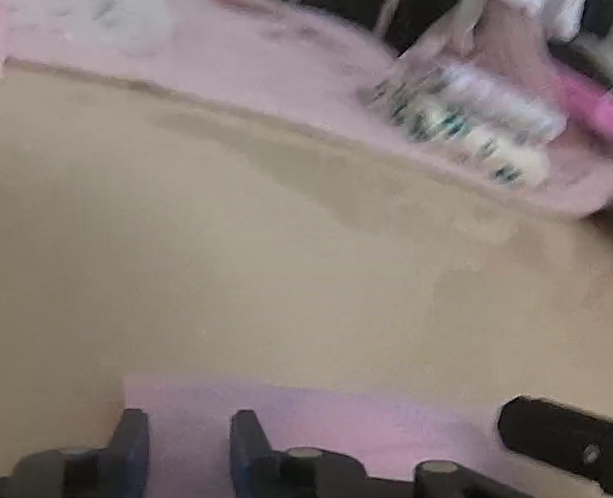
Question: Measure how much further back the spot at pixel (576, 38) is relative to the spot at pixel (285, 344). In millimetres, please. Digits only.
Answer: 606

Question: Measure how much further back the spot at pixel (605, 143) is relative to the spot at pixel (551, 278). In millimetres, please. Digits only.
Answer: 256

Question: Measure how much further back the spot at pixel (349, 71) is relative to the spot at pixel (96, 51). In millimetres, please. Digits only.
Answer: 261

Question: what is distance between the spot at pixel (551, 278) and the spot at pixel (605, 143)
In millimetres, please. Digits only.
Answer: 357

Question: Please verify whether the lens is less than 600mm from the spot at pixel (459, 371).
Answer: yep

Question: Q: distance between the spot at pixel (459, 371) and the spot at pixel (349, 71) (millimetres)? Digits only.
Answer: 485

